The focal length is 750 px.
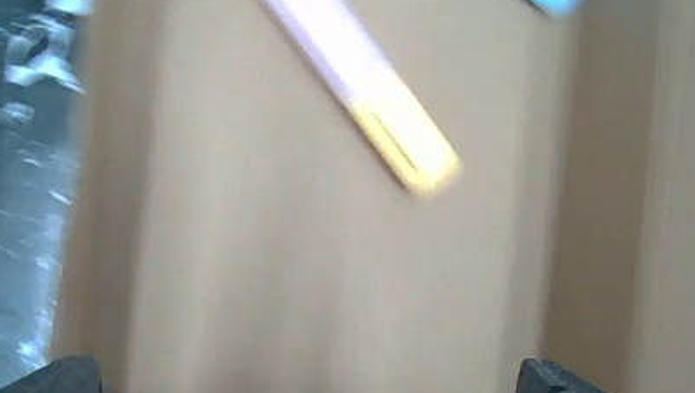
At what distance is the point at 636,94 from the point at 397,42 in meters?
0.094

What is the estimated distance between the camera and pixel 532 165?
31.1 centimetres

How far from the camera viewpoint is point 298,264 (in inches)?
11.54

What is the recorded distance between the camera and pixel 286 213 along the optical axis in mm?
294

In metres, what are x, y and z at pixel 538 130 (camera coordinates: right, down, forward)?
(0.078, -0.026, 0.313)

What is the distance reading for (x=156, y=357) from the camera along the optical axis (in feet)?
0.929

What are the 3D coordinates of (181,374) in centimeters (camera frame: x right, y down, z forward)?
(-6.4, 6.9, 28.4)

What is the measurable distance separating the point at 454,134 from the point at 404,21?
4.9 centimetres

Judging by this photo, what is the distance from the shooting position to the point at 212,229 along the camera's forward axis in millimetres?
290

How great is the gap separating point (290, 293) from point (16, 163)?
11.4 cm

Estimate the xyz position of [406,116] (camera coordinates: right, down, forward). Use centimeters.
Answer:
(2.3, -3.1, 30.1)

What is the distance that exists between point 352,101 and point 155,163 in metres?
0.080

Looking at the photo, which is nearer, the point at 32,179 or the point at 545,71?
the point at 32,179

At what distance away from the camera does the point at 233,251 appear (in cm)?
29.0

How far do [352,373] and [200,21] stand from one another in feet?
0.488

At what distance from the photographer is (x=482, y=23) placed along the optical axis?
31.4 cm

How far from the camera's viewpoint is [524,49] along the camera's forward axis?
316 millimetres

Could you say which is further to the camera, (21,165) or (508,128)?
(508,128)

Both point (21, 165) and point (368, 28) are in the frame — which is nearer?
point (21, 165)

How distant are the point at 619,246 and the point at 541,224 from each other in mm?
39

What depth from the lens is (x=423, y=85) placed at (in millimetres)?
307
